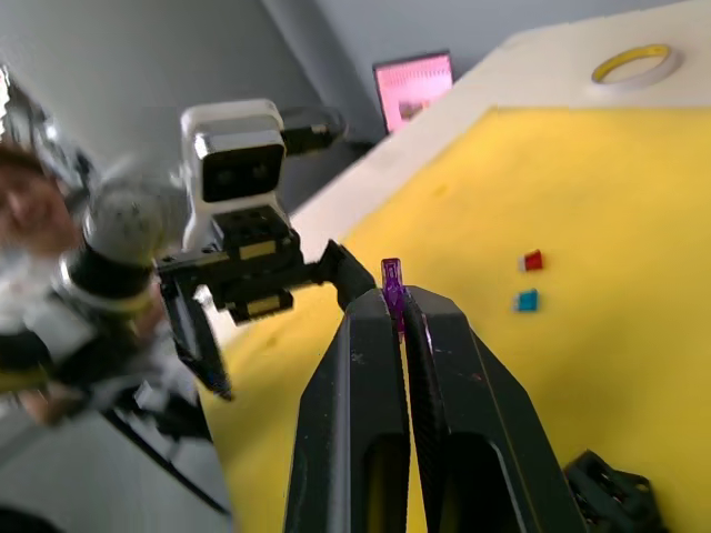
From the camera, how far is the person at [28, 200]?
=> 82.8 cm.
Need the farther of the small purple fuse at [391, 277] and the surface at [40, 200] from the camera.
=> The surface at [40, 200].
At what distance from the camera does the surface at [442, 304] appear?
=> 8.5 cm.
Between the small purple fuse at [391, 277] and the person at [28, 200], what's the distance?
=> 97.9 cm.
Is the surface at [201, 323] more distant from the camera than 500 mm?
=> No.
